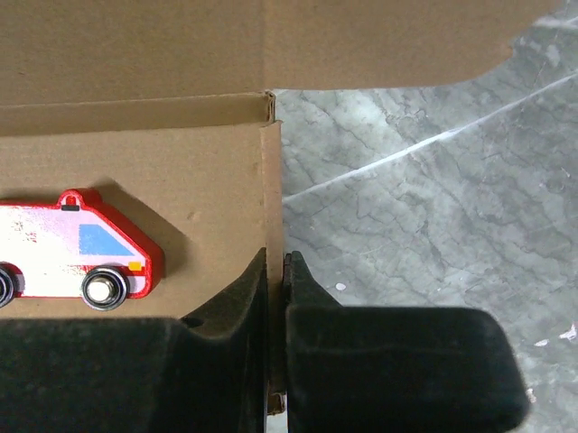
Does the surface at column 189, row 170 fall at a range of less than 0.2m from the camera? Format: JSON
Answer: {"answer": true}
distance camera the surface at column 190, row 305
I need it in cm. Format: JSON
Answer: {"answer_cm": 15.7}
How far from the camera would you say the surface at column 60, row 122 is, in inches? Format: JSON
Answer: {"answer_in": 5.3}
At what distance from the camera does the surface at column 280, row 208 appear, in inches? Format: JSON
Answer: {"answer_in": 6.1}
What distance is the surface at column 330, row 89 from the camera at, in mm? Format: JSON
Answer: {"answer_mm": 145}
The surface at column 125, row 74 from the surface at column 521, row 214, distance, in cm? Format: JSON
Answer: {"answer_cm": 18.4}
